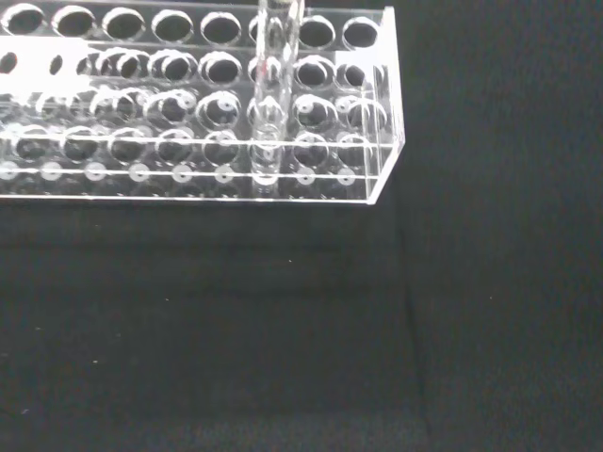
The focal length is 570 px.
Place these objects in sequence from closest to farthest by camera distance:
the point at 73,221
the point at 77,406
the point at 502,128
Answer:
the point at 77,406 → the point at 73,221 → the point at 502,128

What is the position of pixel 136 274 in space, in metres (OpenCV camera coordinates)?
(-0.091, 0.026, 0.312)

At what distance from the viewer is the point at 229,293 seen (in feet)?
1.026

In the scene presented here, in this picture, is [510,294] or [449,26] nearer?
[510,294]

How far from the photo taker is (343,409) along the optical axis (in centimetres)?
29.6

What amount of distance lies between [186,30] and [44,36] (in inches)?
2.67

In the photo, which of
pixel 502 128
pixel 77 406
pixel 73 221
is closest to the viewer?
pixel 77 406

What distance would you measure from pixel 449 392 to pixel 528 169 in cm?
14.9

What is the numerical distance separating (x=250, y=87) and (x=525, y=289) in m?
0.190

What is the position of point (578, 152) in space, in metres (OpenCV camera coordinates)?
(0.173, -0.048, 0.367)

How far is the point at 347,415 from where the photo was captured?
295 mm

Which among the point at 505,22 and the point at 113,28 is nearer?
the point at 113,28

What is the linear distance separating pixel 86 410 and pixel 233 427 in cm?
7.2

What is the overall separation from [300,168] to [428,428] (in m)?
0.151

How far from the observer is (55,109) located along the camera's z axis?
28.8cm

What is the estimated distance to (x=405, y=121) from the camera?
364 millimetres

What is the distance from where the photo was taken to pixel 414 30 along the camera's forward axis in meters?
0.392

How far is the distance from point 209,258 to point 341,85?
0.389 ft

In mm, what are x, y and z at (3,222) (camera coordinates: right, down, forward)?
(-164, -2, 317)

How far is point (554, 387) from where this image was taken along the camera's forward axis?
31.0cm

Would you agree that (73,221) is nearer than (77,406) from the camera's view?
No

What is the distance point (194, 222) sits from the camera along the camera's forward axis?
0.326 meters

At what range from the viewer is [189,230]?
0.324 meters
